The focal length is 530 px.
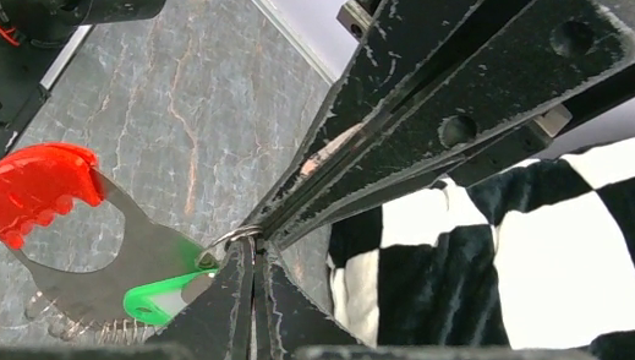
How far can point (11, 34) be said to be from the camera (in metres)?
0.392

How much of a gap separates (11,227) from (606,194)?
614 mm

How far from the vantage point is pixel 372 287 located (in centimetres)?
59.3

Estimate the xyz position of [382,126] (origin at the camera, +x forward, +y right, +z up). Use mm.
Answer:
(141, 16, 14)

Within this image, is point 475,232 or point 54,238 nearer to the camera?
point 54,238

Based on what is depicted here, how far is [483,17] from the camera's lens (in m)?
0.126

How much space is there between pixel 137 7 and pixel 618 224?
0.530m

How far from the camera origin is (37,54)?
41.0 cm

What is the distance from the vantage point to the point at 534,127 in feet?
0.504

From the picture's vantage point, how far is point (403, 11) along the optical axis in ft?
0.417

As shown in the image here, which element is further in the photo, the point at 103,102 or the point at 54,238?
the point at 103,102

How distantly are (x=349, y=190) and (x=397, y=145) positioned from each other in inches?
0.73

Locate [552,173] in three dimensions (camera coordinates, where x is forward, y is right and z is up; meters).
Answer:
(0.669, 0.280, 0.008)

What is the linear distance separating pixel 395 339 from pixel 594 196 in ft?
0.909

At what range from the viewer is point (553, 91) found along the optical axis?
0.118 m

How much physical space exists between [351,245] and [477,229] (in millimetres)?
140

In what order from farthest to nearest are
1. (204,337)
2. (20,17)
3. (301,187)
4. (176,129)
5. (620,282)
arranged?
1. (620,282)
2. (176,129)
3. (20,17)
4. (301,187)
5. (204,337)

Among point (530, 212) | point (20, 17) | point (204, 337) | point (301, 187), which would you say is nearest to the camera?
point (204, 337)

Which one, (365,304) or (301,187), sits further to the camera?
(365,304)

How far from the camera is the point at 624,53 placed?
10.6 centimetres

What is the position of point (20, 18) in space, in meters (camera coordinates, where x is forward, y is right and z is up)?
(0.384, -0.227, 0.124)

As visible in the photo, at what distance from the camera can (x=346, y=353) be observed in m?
0.035

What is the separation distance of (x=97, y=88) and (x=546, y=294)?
1.618 feet
